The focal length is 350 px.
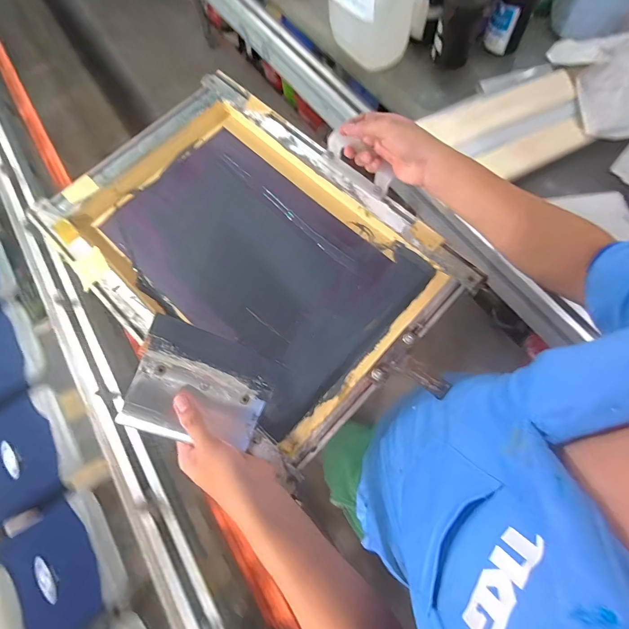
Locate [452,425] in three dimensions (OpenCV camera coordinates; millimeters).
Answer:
(133, 108, 343)

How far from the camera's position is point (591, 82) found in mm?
811

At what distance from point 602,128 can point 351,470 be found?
92.8cm

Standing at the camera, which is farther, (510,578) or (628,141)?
(628,141)

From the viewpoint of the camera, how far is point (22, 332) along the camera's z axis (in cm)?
75.0

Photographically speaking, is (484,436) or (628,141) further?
(628,141)

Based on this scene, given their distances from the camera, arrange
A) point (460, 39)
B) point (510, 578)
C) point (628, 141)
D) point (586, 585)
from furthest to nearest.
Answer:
point (460, 39) > point (628, 141) > point (510, 578) > point (586, 585)

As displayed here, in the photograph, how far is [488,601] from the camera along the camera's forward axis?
20.8cm

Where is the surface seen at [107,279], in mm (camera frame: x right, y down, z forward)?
(-291, -50, 499)

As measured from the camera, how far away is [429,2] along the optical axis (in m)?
0.888

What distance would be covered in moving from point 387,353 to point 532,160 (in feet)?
2.380

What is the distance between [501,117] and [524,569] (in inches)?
37.55

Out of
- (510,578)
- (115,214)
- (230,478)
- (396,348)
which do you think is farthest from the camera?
(115,214)

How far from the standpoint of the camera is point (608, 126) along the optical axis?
806mm

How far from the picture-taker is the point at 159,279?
53.0cm

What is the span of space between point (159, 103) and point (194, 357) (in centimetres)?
207.8

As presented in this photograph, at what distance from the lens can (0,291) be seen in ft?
2.549

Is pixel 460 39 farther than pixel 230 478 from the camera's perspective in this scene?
Yes

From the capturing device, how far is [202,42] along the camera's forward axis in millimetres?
2068

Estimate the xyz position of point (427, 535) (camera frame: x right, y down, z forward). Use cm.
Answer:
(8.6, 16.7, 26.8)

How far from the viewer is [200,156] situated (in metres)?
0.589

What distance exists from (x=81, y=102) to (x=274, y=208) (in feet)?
6.675

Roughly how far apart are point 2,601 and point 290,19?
1555 millimetres
